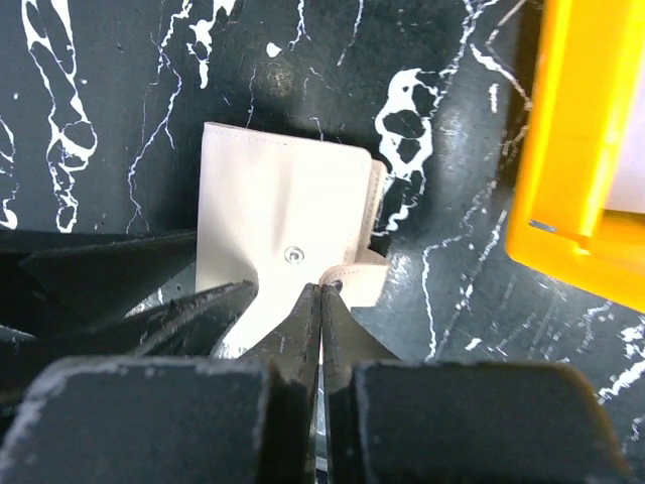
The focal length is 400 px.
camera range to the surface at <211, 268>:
7 in.
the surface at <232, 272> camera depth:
7 in.
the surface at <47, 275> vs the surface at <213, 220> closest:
The surface at <47, 275>.
